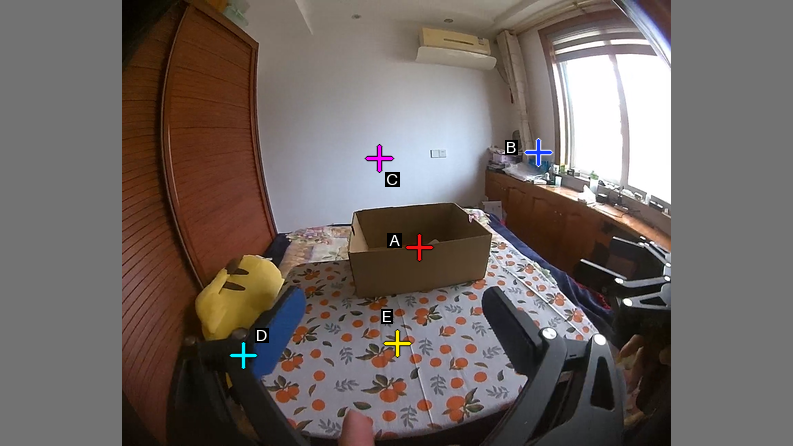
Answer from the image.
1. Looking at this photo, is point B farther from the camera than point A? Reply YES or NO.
YES
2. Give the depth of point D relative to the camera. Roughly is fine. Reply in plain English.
Around 2in.
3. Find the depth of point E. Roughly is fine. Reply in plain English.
Around 13in.
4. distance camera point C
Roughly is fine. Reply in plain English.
It's 81in away.
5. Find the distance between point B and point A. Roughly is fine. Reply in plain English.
Looks like 83in.
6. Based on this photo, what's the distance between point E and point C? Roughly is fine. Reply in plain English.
~77in
